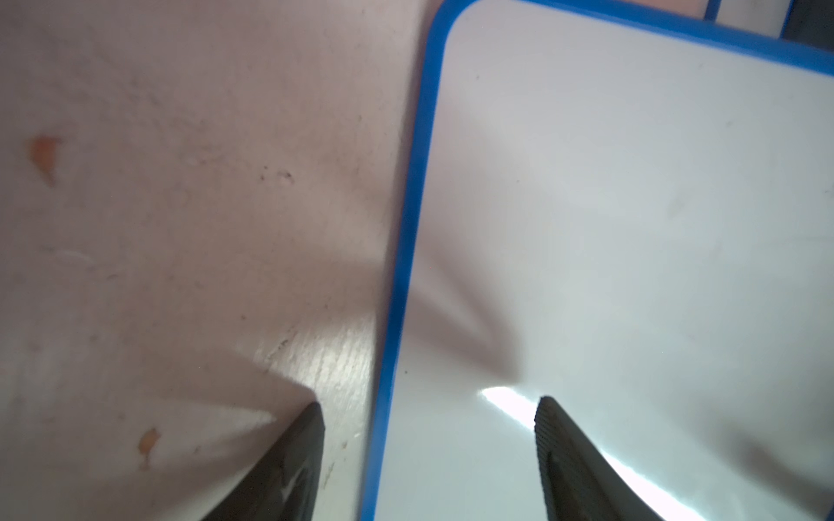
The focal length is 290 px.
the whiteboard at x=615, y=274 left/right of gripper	Right.
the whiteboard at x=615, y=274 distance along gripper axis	2.0 cm.
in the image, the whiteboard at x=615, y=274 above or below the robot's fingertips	Above.
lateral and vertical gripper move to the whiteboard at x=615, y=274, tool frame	Right: 6.4 cm, then up: 4.0 cm.
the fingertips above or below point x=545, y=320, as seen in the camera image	Below.
